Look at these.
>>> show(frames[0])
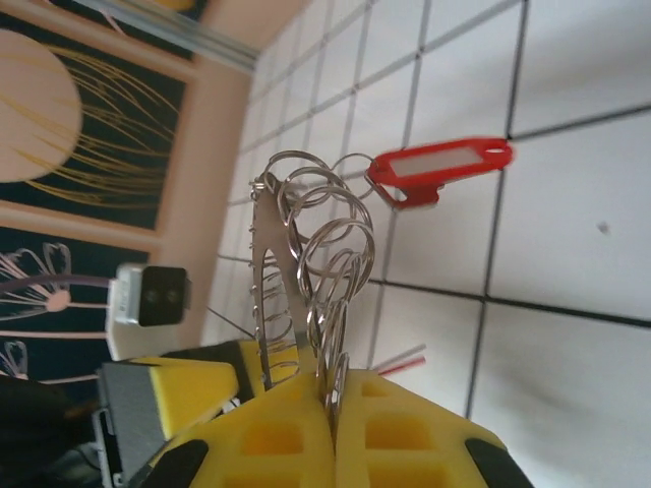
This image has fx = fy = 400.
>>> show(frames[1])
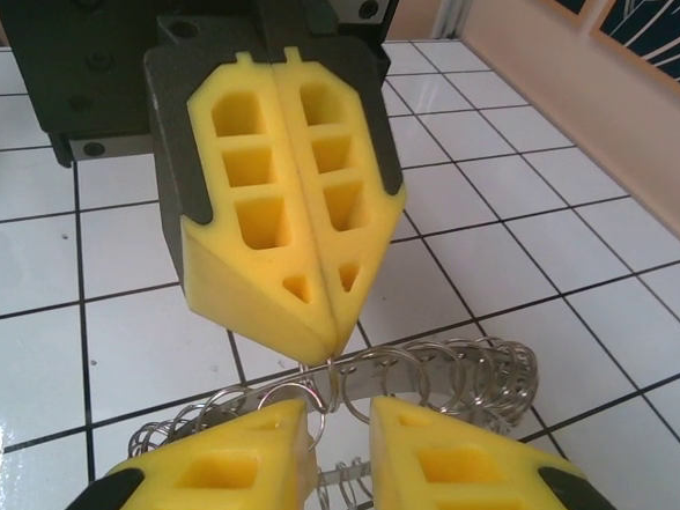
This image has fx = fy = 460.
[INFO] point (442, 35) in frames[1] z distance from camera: 84.7 cm
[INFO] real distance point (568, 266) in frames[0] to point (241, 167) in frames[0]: 63.0 cm
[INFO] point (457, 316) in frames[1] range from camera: 39.1 cm
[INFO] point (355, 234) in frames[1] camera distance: 9.7 cm
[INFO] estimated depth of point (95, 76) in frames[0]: 73.3 cm
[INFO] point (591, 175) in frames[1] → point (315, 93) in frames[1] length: 57.0 cm
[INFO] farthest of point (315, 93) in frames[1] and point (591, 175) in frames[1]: point (591, 175) in frames[1]
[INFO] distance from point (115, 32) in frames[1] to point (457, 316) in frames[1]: 34.2 cm
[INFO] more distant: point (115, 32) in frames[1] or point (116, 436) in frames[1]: point (116, 436) in frames[1]
